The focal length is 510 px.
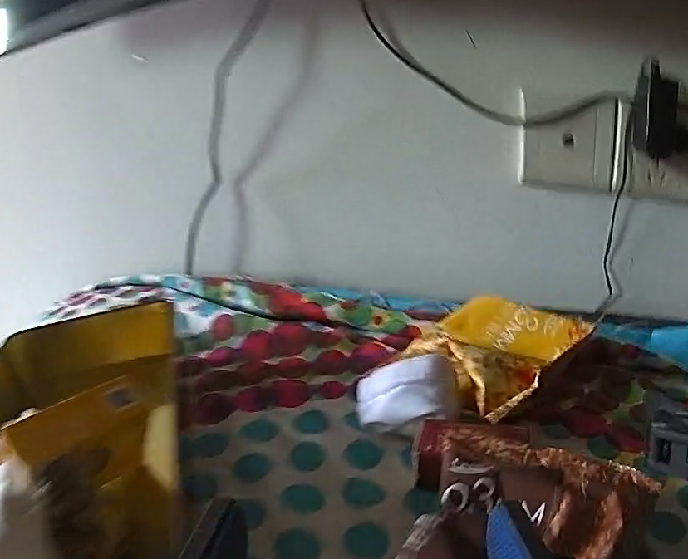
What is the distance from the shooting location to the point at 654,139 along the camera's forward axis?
0.343 m

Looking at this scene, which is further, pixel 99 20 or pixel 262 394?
pixel 99 20

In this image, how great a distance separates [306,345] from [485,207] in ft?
0.673

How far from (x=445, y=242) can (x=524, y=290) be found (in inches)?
3.54

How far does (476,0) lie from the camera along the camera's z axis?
386 millimetres

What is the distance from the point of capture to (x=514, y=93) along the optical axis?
0.410 metres

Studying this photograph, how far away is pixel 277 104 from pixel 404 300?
0.718ft

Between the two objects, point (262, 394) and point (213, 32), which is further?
point (213, 32)

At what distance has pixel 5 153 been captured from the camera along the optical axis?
0.544 meters

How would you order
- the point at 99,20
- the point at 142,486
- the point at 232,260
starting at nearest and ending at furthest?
the point at 142,486, the point at 99,20, the point at 232,260

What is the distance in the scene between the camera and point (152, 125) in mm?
493

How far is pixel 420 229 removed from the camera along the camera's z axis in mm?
477

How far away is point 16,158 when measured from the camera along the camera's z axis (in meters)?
0.542

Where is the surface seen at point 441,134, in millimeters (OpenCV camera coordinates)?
(85, -131, 440)

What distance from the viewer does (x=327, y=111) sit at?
454mm

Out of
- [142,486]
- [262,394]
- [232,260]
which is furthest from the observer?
[232,260]

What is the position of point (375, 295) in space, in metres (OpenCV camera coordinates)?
(0.029, 0.014, 0.459)

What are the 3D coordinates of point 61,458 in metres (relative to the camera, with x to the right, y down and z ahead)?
(-0.139, 0.080, 0.209)

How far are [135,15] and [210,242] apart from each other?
265 millimetres

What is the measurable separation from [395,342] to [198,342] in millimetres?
170

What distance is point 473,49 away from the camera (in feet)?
1.325

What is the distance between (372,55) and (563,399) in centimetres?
32.6
